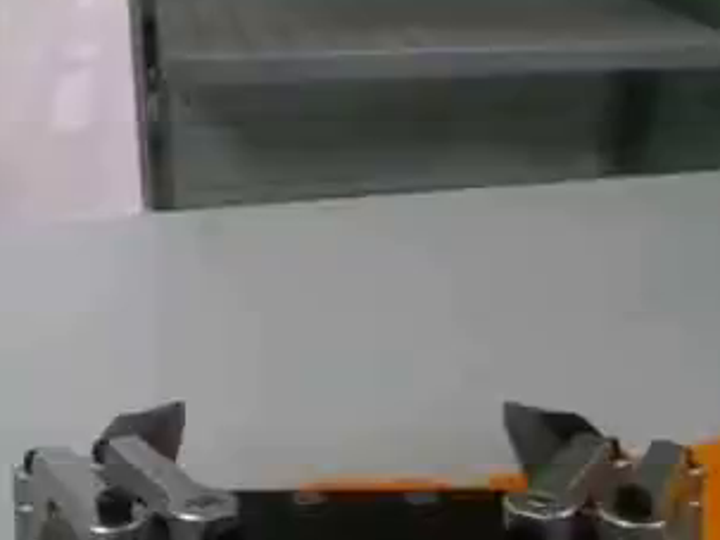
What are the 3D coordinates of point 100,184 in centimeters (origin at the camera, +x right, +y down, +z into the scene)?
(-54.3, -17.9, 159.8)

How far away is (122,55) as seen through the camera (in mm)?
1469

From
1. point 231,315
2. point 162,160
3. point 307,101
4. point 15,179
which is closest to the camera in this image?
point 231,315

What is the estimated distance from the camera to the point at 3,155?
60.00 inches

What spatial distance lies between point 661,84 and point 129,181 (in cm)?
105.3

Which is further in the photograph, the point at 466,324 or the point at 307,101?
the point at 307,101

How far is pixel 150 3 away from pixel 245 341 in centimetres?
59.6

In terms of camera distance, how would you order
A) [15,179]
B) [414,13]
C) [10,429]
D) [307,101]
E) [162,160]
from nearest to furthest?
[10,429], [162,160], [414,13], [307,101], [15,179]

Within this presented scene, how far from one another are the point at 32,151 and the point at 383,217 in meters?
1.266

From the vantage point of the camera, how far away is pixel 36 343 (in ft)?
1.149

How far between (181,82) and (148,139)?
0.354 ft

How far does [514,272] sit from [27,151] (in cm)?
135.3

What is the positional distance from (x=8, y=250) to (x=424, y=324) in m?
0.231

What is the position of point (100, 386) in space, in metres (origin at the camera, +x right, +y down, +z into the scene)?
(-0.110, 0.049, 0.328)

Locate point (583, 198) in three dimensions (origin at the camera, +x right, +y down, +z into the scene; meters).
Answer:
(0.145, -0.047, 0.523)

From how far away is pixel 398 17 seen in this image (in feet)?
3.876

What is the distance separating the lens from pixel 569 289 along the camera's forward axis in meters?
0.423

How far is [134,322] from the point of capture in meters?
0.370

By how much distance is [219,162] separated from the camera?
139.3cm

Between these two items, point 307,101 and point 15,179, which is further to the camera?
point 15,179

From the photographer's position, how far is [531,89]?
1.486 m

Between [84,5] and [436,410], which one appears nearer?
[436,410]

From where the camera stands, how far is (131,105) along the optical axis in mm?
1506
